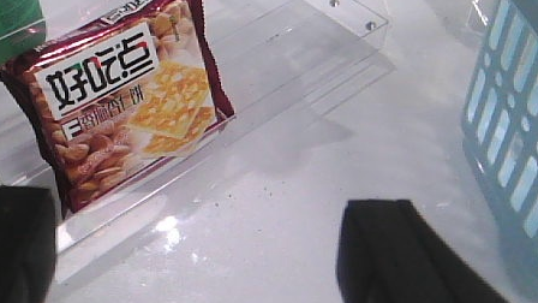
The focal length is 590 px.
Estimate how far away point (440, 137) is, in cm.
46.2
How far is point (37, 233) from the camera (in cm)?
9.8
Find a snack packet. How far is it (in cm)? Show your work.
Location: (121, 95)
Opposite edges: (37, 138), (210, 53)
Apparent size = sqrt((210 - 37)^2 + (138 - 53)^2) = 193 px
Actual size: about 13.3 cm
Distance from the camera = focal length * actual size / apparent size = 590 * 13.3 / 193 = 40.7 cm
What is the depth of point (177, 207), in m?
0.42
